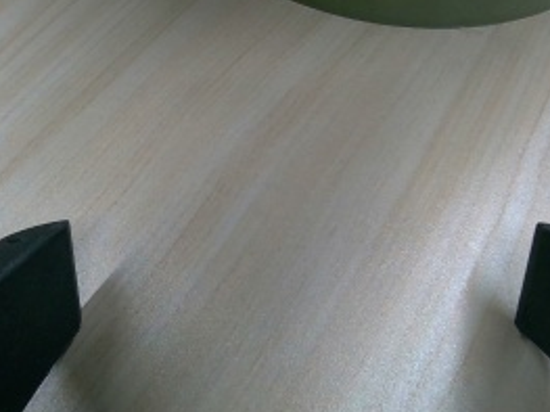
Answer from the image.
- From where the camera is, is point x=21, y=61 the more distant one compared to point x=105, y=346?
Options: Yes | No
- Yes
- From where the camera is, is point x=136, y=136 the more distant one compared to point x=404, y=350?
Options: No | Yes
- Yes
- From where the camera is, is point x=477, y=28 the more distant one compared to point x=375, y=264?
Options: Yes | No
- Yes
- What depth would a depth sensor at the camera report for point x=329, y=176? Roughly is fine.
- 4 inches
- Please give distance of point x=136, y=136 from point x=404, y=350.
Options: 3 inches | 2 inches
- 3 inches
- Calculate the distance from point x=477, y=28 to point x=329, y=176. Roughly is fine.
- 3 inches
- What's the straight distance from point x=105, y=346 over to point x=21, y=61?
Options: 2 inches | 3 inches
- 3 inches
